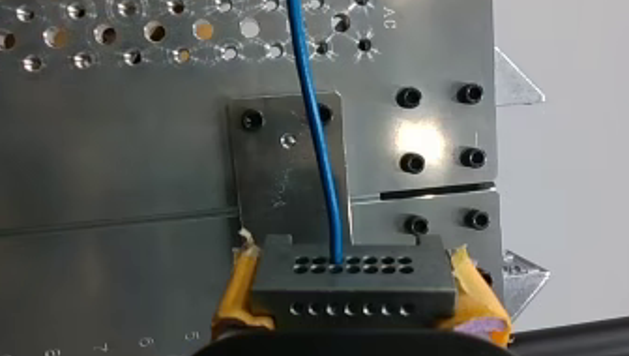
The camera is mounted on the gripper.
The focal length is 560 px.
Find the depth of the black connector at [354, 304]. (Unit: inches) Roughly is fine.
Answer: 4 inches.
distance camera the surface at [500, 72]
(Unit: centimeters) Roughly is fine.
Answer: Somewhere near 28 centimeters.
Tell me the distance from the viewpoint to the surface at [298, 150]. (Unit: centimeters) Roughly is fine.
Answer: 25 centimeters from the camera.
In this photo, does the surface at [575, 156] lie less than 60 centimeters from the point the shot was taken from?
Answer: Yes
